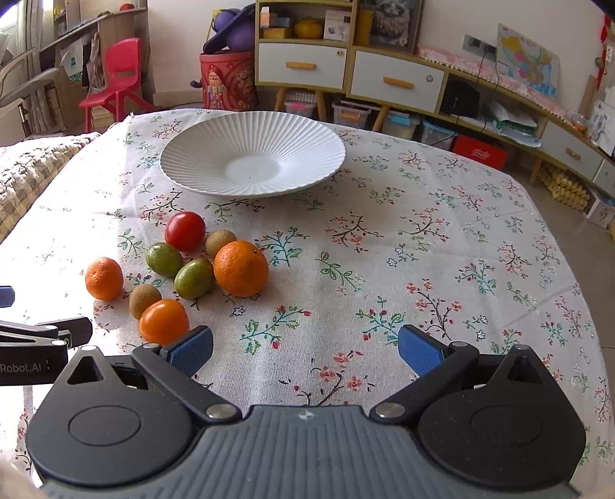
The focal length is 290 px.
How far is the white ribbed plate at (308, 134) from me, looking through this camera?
34.9 cm.
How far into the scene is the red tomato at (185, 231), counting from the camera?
Roughly 23.0 cm.
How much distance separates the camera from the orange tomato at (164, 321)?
17.1 cm or so.
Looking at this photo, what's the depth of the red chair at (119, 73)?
Around 101.9 cm.
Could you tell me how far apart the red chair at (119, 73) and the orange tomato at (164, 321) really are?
159.6 cm or so.
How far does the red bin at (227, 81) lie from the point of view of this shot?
About 105.6 cm from the camera.
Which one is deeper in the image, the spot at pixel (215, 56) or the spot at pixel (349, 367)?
The spot at pixel (215, 56) lies farther out.
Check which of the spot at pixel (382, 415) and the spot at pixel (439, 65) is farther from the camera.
My answer is the spot at pixel (439, 65).
